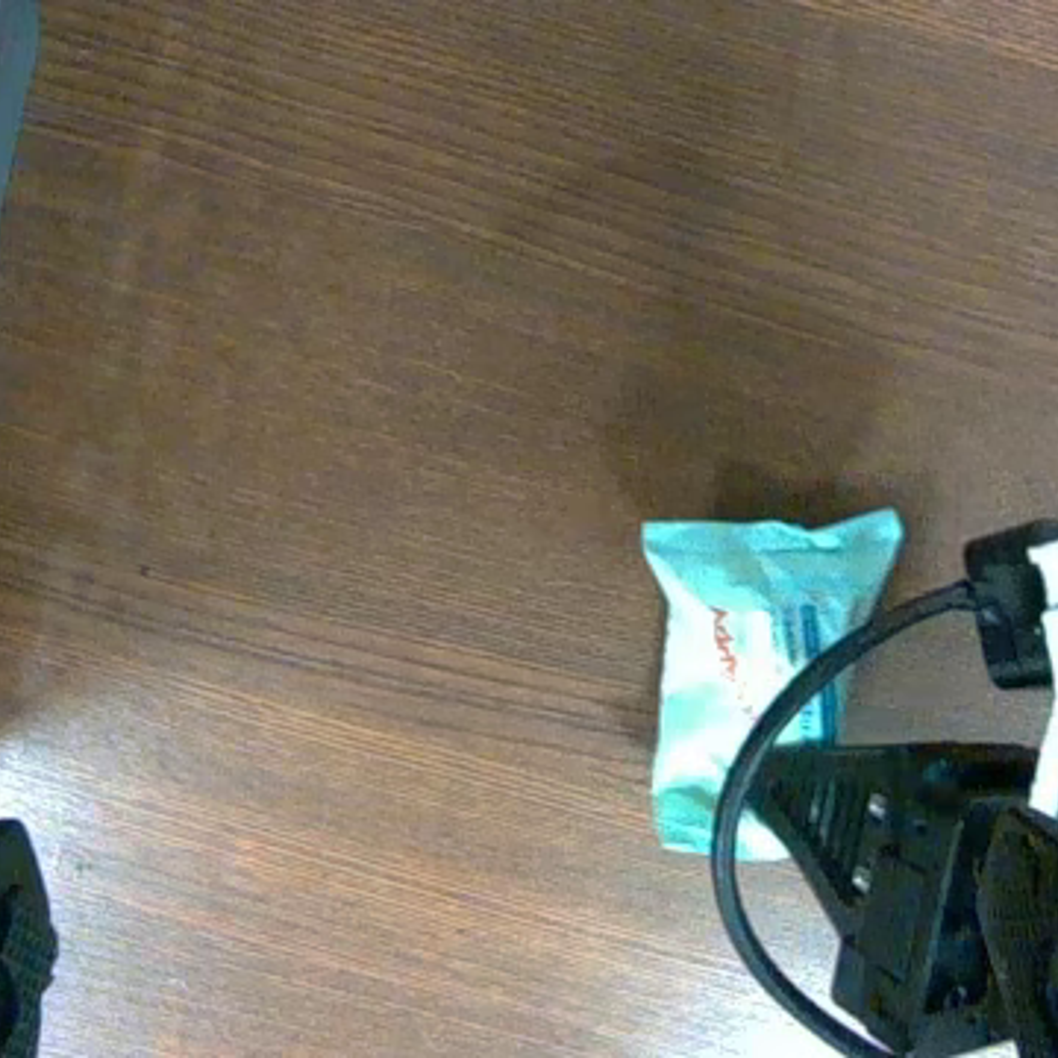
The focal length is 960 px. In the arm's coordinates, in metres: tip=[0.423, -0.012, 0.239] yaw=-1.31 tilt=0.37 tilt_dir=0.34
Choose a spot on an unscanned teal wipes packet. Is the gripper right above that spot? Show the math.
Unscanned teal wipes packet: at (768, 583)
Spot straight below the gripper: (541, 564)
Gap right in the image ≈ 0.074 m
Gap up in the image ≈ -0.001 m
Image right, in the arm's axes = (cos(yaw), sin(yaw)) = (cos(-1.31), sin(-1.31)) = (0.258, -0.966)
Image up, in the arm's axes = (-sin(yaw), cos(yaw)) = (0.966, 0.258)
Move = gap right * image right + gap up * image up = 0.074 * (0.258, -0.966) + (-0.001) * (0.966, 0.258) = (0.018, -0.072) m
New position = tip + move = (0.423, -0.012) + (0.018, -0.072) = (0.441, -0.084) m
Length of the move = sqrt(0.018^2 + (-0.072)^2) = 0.074 m
Lined up (within 0.02 m)? 0.074 >= 0.02, so no
